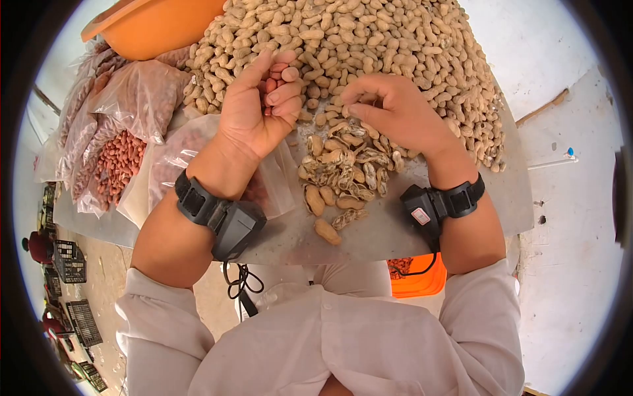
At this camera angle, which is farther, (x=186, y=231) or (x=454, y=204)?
(x=454, y=204)

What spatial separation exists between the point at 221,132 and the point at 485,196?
0.295 m

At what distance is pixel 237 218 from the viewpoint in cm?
17.4

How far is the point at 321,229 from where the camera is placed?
0.236 meters

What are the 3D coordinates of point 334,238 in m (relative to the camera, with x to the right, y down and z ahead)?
(0.017, 0.048, 0.235)

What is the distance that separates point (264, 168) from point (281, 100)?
8.1 centimetres

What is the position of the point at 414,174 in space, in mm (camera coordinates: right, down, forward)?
(135, -32, 267)

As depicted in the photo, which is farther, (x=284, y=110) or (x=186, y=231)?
(x=284, y=110)

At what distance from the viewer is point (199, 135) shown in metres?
0.234

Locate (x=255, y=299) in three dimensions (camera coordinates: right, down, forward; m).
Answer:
(-0.158, 0.248, 0.430)

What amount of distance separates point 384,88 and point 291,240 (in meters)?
0.203

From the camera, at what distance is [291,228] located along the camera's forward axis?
246 millimetres

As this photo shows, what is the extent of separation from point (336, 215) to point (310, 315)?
5.23 inches

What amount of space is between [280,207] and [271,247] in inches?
2.37

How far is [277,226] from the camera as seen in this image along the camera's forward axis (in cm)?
24.9

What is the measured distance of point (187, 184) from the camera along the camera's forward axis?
165mm

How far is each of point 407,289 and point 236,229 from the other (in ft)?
2.842

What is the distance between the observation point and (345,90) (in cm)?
20.5

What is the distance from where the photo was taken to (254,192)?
24.0 cm

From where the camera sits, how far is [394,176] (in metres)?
0.271
